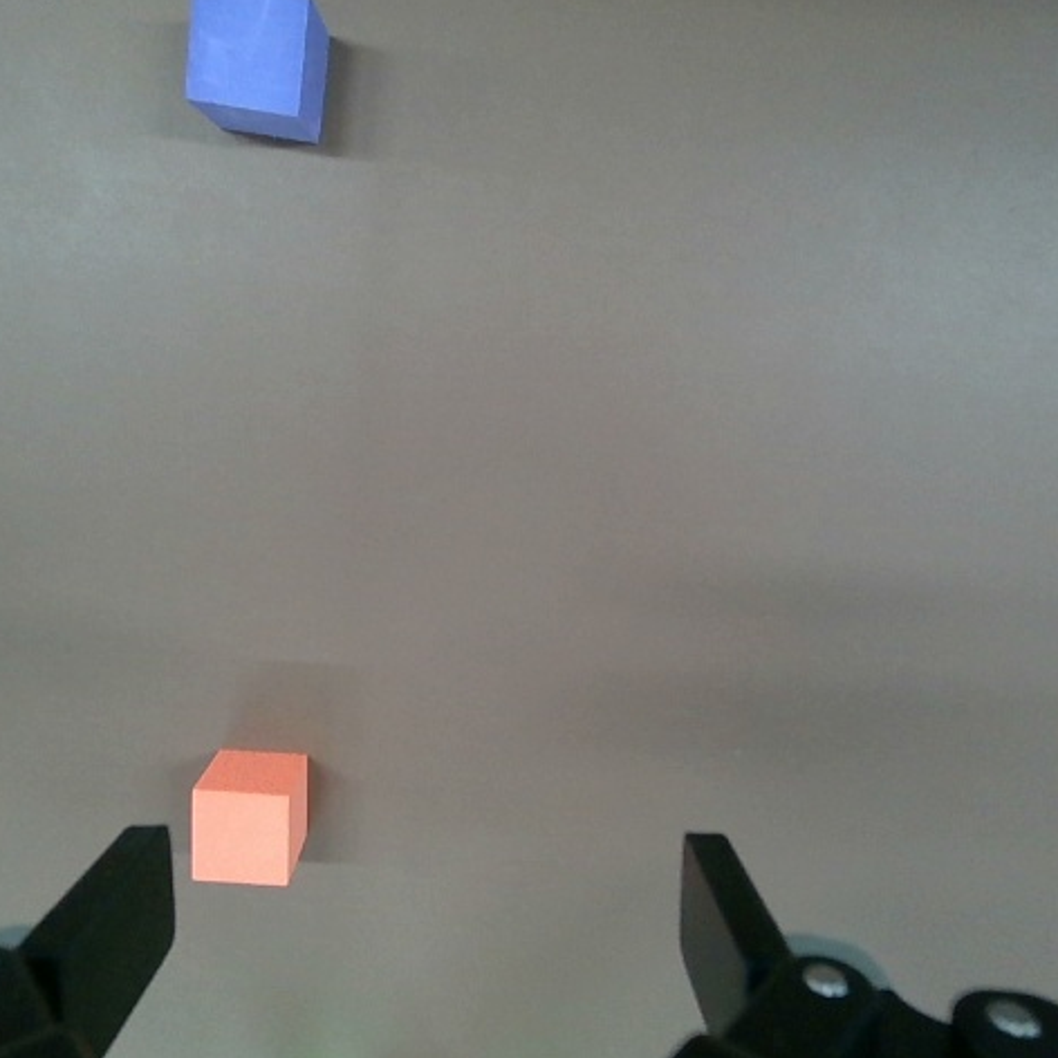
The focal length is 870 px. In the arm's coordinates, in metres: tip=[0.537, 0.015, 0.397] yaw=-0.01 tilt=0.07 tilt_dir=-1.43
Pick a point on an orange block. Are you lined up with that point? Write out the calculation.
Orange block: at (252, 817)
Spot straight below the gripper: (462, 513)
Offset right in the image ≈ -0.133 m
Offset up in the image ≈ -0.181 m
Image right, in the arm's axes = (cos(yaw), sin(yaw)) = (cos(-0.01), sin(-0.01)) = (1.000, -0.010)
Image up, in the arm's axes = (-sin(yaw), cos(yaw)) = (0.010, 1.000)
Move = offset right * image right + offset up * image up = -0.133 * (1.000, -0.010) + (-0.181) * (0.010, 1.000) = (-0.135, -0.180) m
Target = tip + move = (0.537, 0.015) + (-0.135, -0.180) = (0.402, -0.165) m
Distance to move = sqrt((-0.135)^2 + (-0.180)^2) = 0.225 m
Lined up (within 0.02 m)? 0.225 >= 0.02, so no
